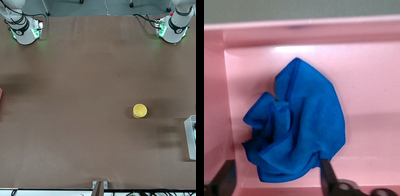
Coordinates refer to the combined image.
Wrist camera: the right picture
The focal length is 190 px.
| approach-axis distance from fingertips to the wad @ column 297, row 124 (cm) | 9.1 |
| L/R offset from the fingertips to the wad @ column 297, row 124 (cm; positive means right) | 2.1 |
